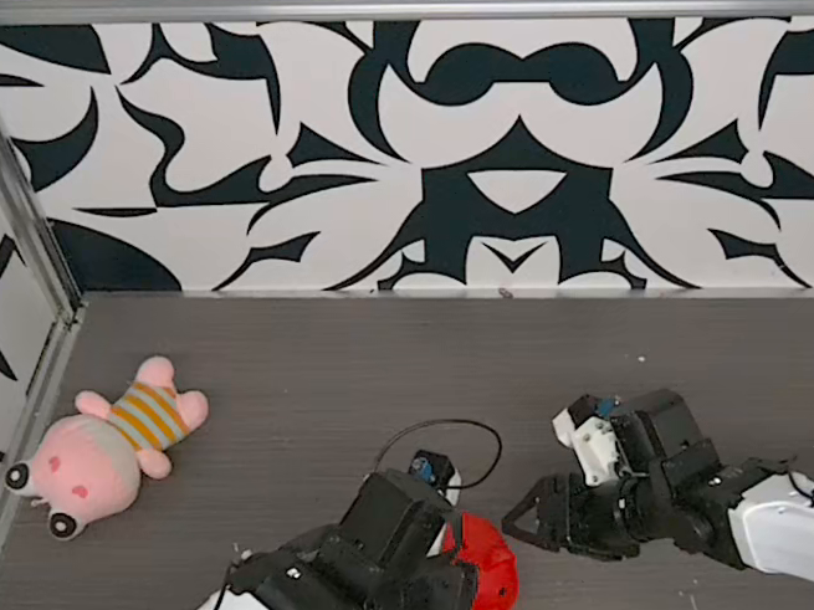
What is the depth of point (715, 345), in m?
1.227
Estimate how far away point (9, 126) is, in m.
1.076
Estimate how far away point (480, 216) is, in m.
1.172
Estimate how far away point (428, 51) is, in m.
1.011
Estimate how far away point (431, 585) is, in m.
0.744
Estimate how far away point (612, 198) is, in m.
1.164
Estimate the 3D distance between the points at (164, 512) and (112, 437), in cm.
9.7
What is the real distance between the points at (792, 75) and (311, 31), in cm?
52.7
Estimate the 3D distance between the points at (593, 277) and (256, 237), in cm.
44.0
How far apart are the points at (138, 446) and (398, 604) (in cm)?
46.3
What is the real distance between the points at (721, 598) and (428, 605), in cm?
37.5
